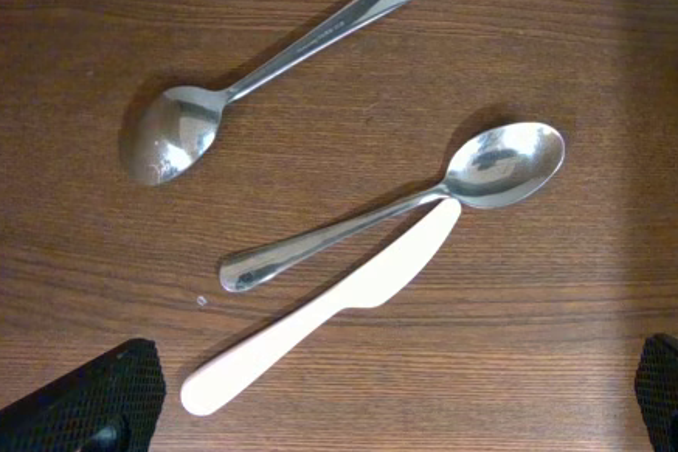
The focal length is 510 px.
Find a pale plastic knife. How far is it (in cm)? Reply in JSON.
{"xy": [221, 379], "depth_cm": 26.3}
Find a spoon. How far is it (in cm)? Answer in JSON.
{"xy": [511, 159], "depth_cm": 27.8}
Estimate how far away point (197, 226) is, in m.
0.273
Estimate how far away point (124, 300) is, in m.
0.267
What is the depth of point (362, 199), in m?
0.277
